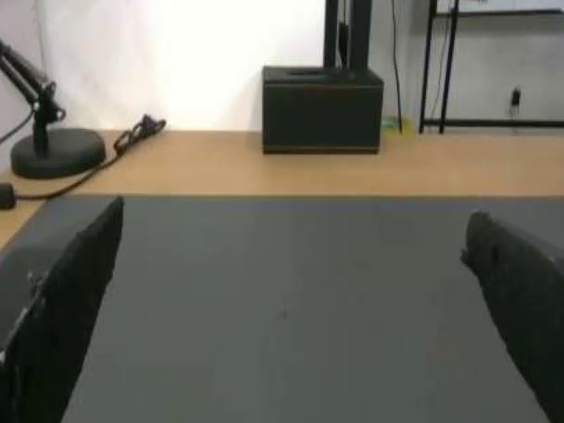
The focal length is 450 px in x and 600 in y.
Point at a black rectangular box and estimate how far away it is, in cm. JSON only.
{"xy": [319, 110], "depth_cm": 75.7}
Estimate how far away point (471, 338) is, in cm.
39.7
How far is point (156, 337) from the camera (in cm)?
40.5
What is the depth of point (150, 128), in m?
0.862
